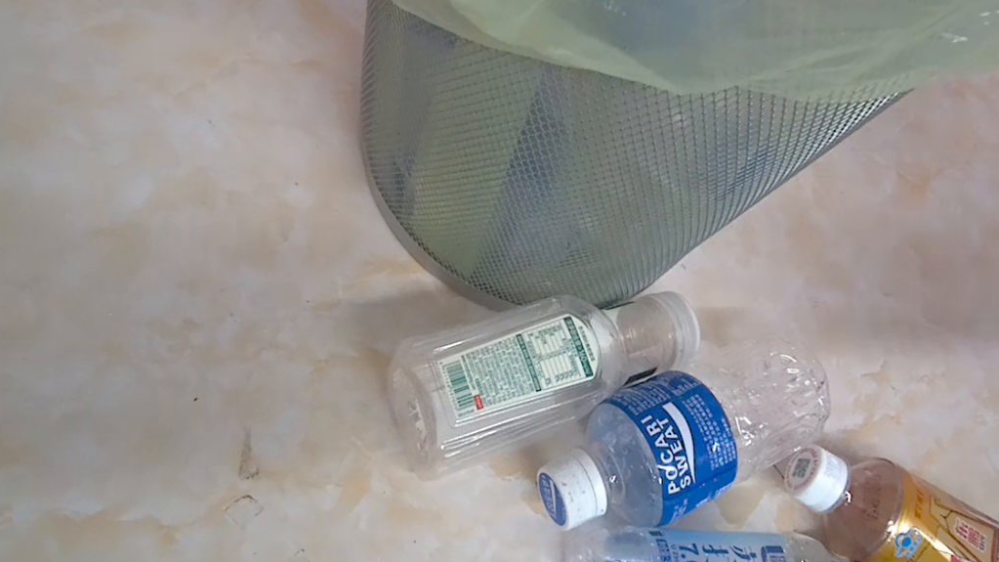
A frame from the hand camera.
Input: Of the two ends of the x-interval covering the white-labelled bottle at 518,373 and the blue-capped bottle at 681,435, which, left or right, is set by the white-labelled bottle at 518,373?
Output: Left.
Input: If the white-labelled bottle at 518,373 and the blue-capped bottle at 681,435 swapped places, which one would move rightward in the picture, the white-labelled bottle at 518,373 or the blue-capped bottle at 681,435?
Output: The white-labelled bottle.
